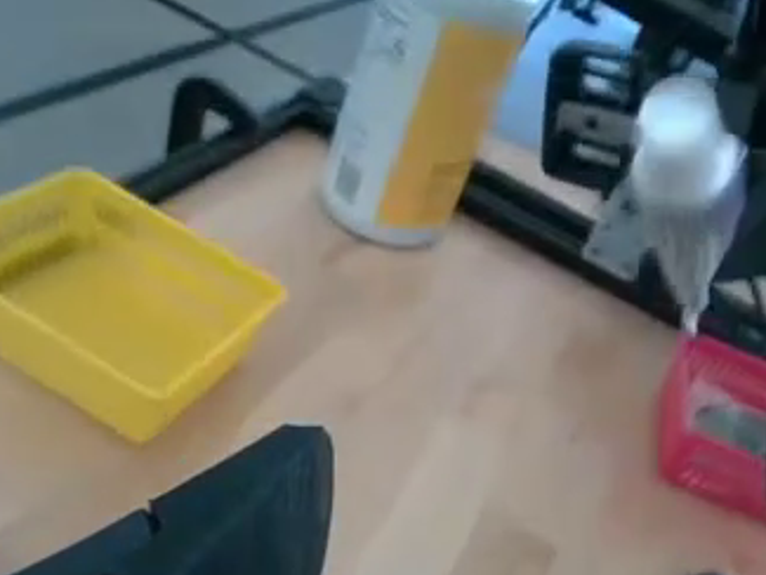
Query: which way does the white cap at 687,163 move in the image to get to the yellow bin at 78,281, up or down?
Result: down
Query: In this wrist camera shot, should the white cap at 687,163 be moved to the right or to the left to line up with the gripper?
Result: left
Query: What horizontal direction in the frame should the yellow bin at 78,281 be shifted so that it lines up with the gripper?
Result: right
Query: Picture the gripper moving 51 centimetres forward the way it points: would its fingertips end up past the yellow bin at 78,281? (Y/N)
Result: Y
